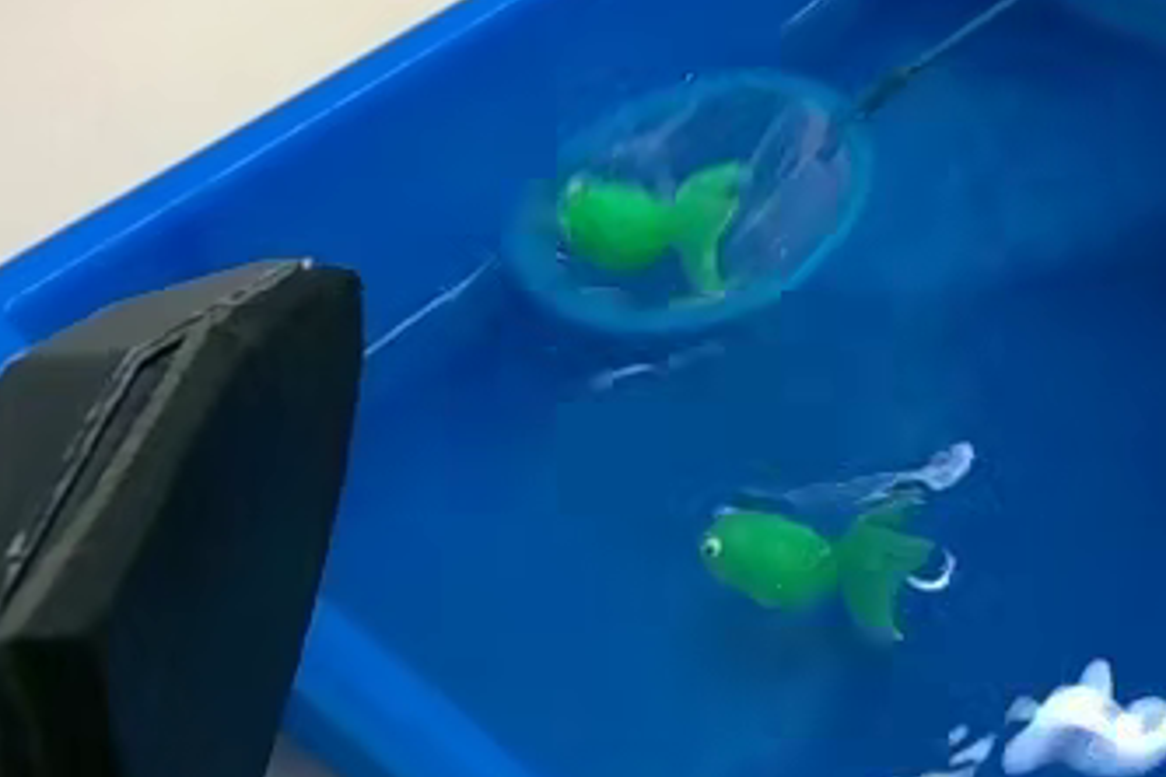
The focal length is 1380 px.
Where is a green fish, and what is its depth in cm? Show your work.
Pixel: (768, 558)
Opposite edges: (719, 518), (911, 573)
Apparent size = √((911 − 719)² + (573 − 518)²) = 200 px
Real size ≈ 3.5 cm
Distance from the camera = focal length × real size ÷ apparent size = 1380 × 3.5 ÷ 200 = 24.1 cm
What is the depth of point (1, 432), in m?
0.067
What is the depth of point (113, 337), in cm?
7.5
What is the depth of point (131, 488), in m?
0.064
